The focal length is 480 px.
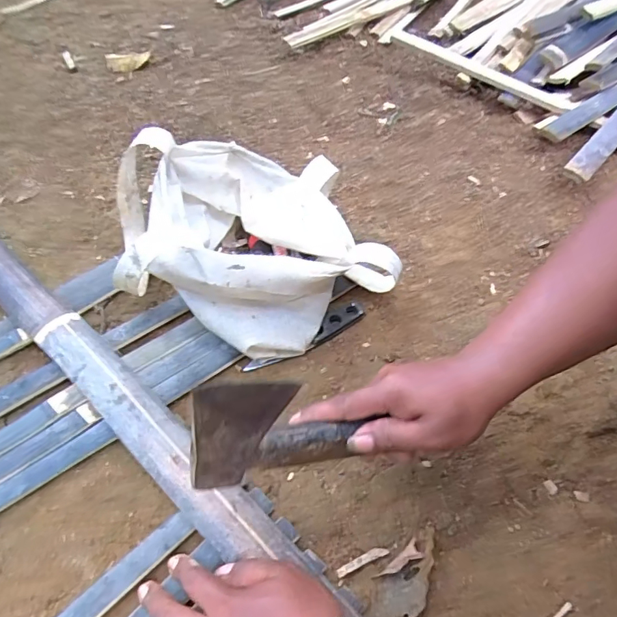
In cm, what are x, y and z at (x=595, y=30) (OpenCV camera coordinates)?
(50.9, -48.9, 88.5)

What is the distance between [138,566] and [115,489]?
0.080m

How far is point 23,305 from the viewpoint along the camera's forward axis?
531mm

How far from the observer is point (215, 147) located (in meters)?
0.558

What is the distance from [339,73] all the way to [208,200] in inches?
18.67

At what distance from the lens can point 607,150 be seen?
2.326 ft

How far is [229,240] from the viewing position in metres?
0.631

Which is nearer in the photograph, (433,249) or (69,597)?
(69,597)

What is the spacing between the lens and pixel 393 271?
545 millimetres

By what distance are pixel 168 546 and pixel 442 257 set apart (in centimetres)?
46.8

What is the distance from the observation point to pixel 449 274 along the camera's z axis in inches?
24.42

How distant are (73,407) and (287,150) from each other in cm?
50.7

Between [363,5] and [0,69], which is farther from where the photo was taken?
[363,5]

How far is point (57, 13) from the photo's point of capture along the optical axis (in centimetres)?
107.9

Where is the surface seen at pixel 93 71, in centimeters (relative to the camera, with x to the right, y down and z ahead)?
(-40.8, -44.7, 93.1)

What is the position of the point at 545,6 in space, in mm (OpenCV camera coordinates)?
(477, -605, 1006)

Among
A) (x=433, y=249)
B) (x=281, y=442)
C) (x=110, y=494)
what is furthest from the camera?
(x=433, y=249)

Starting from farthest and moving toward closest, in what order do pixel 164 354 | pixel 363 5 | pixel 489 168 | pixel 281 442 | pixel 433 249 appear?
pixel 363 5 → pixel 489 168 → pixel 433 249 → pixel 164 354 → pixel 281 442

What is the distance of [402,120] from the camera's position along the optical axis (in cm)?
81.8

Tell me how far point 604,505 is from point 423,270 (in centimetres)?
32.3

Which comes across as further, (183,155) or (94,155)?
(94,155)

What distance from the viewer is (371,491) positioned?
0.438 meters

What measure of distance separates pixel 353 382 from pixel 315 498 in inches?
5.15
